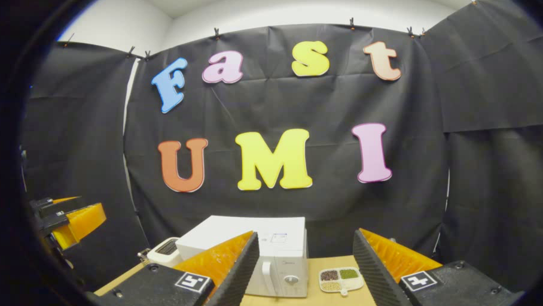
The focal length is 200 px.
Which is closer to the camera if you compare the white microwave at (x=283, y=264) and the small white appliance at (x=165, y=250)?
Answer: The white microwave.
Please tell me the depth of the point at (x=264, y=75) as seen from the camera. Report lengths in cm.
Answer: 86.0 cm.
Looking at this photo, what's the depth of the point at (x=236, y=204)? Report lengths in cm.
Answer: 88.3 cm.
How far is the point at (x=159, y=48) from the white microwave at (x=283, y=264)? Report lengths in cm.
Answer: 140.5 cm.
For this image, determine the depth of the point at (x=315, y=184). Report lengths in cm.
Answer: 83.2 cm.
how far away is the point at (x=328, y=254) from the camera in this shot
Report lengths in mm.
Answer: 810 mm.
